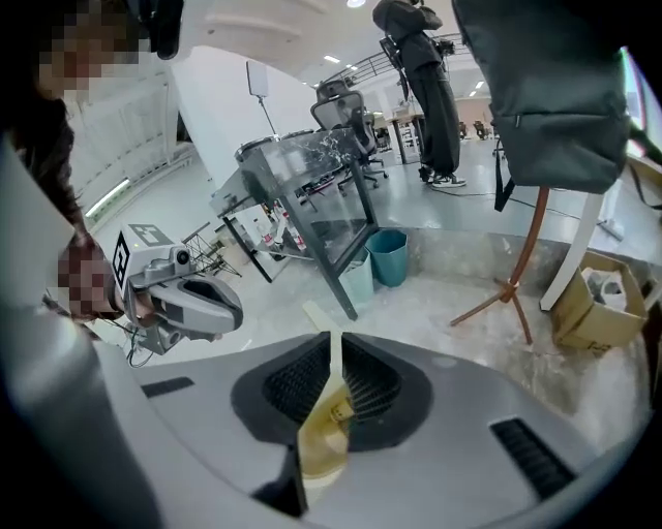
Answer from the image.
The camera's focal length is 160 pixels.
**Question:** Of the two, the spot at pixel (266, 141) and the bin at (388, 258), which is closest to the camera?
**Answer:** the bin at (388, 258)

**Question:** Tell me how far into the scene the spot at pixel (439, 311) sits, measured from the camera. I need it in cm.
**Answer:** 68.8 centimeters

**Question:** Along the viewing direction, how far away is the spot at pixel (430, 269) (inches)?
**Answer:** 34.6 inches

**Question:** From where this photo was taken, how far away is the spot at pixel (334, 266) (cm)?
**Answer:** 68.3 centimeters

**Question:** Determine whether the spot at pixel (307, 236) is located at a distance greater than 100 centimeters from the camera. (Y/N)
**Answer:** N

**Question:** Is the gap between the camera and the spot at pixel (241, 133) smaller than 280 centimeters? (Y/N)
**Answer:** Y

